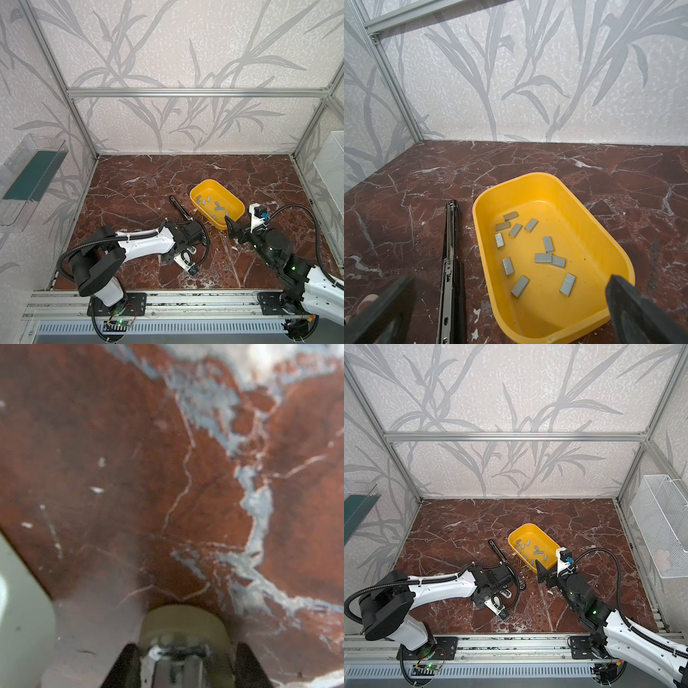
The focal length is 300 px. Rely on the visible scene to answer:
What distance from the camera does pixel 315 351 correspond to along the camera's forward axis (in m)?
0.043

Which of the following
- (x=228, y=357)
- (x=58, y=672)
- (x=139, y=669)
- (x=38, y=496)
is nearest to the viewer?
(x=228, y=357)

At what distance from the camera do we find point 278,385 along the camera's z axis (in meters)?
0.047

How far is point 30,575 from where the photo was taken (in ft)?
0.294

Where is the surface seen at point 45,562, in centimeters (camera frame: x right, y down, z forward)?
(-3.5, 1.2, 8.8)

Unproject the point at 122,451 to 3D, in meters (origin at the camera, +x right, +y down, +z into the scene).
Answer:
(-0.010, -0.012, 0.060)

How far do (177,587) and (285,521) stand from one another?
0.120ft

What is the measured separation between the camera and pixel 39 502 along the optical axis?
0.238ft

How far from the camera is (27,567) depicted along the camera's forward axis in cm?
9.1

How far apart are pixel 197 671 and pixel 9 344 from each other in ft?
0.268

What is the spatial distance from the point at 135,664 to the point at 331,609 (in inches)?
2.27

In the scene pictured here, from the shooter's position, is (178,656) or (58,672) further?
(58,672)

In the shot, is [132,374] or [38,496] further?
[38,496]

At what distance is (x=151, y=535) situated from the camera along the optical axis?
0.246ft

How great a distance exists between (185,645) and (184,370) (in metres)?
0.068

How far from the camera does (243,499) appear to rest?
0.064 metres

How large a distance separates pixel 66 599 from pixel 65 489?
0.142ft

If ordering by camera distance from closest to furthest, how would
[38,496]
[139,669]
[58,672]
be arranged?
[38,496], [139,669], [58,672]

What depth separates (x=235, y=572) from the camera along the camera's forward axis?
80 mm

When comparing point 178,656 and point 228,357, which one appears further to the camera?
point 178,656

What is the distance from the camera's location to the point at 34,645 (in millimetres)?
94

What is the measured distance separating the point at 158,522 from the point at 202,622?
0.034 metres

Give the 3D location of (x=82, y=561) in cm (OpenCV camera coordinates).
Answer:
(-2.4, 1.1, 8.6)
